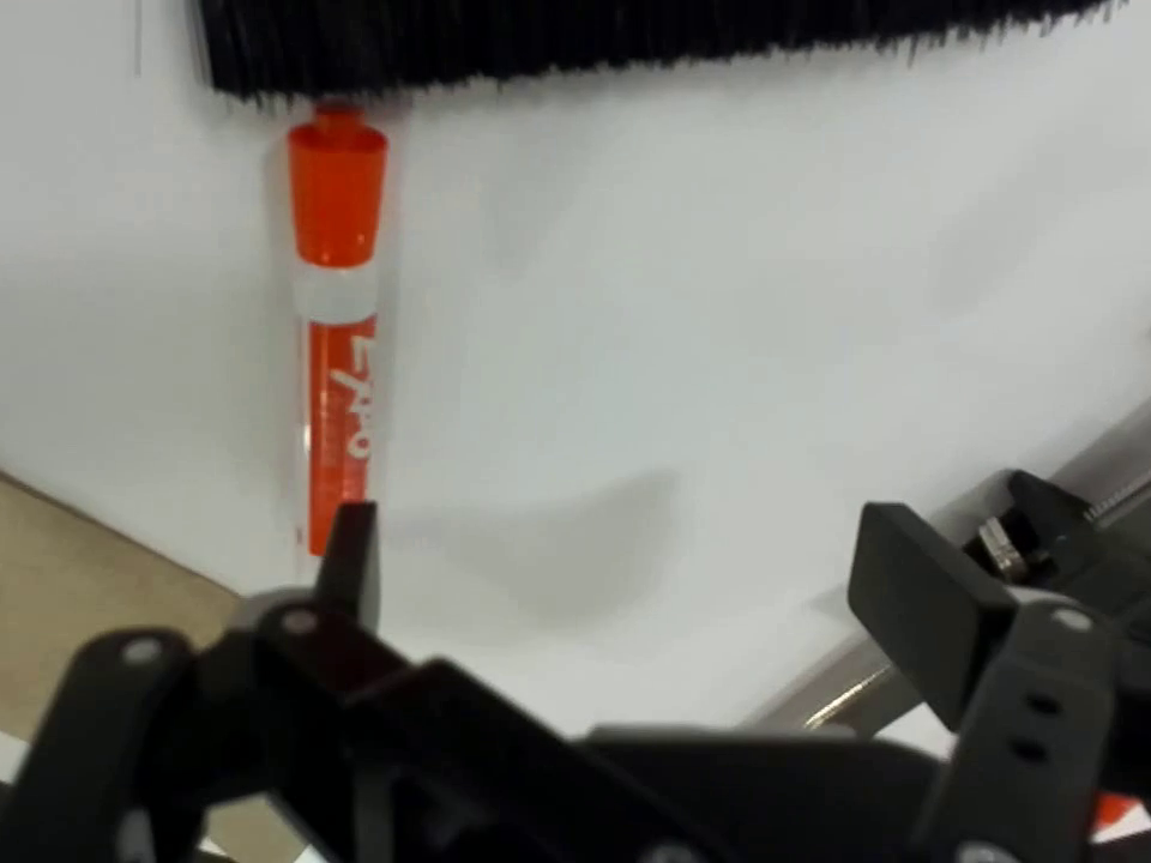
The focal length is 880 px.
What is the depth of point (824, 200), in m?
0.161
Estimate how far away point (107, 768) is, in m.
0.088
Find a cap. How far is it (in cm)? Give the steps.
Position in the image: (337, 148)
Edge pixels: (291, 186), (381, 186)
Size in pixels = 381 - 291 = 90 px
Physical size: about 1.6 cm
Distance from the camera = focal length * physical size / size in pixels = 880 * 1.6 / 90 = 15.6 cm
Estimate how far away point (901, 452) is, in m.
0.194
